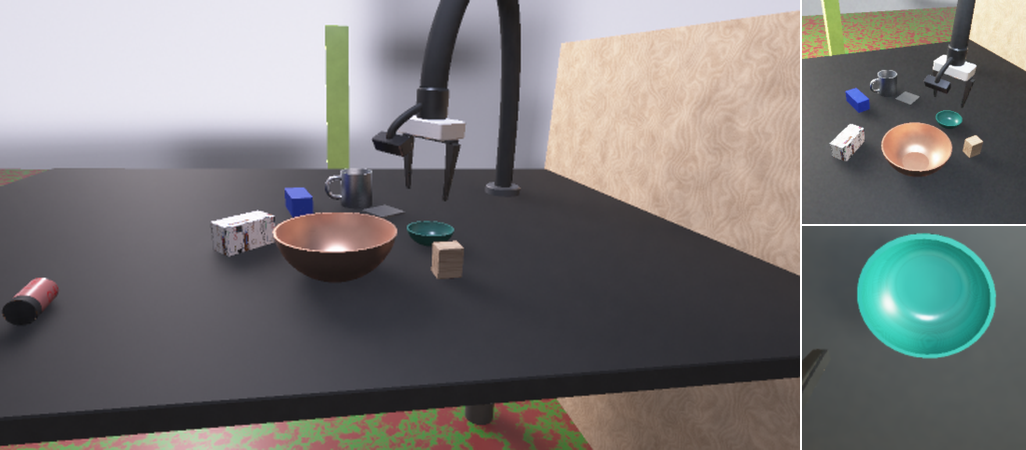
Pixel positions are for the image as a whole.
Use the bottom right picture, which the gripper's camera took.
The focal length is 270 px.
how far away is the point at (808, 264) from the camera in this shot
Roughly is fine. 0.19 m
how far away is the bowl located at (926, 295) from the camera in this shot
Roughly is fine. 0.18 m
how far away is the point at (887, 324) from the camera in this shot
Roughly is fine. 0.19 m
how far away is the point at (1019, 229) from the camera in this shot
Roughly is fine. 0.15 m
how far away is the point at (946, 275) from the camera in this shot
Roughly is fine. 0.17 m
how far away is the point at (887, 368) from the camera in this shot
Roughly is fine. 0.24 m
